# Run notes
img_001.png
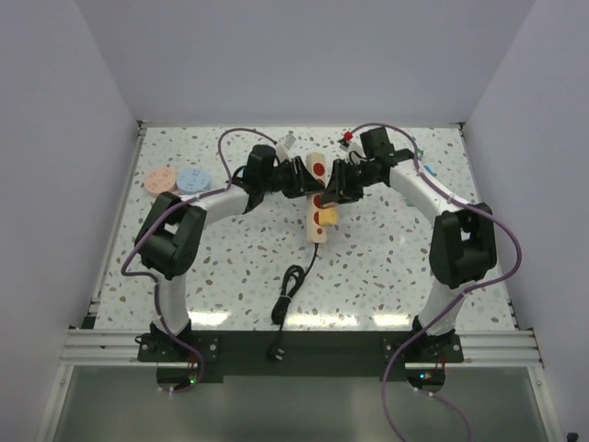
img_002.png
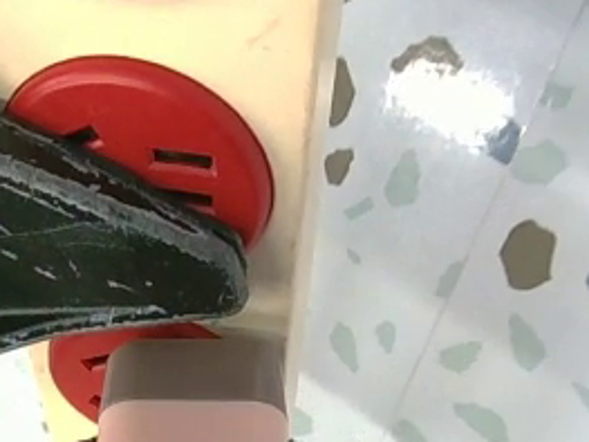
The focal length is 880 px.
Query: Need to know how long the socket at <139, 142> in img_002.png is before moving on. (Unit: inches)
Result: I'd say 1.2 in.
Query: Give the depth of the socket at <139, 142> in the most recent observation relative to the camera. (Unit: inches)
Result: 4.2 in.
